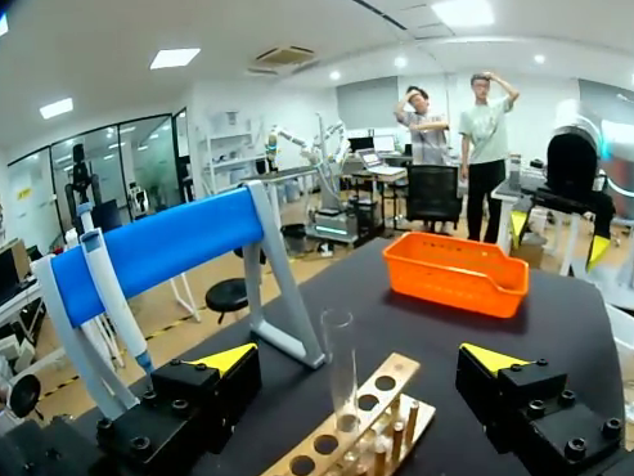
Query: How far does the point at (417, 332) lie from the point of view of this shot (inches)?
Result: 16.6 inches, roughly.
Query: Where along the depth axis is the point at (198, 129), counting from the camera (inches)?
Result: Somewhere near 161.7 inches.
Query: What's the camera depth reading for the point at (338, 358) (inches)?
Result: It's 6.6 inches away.
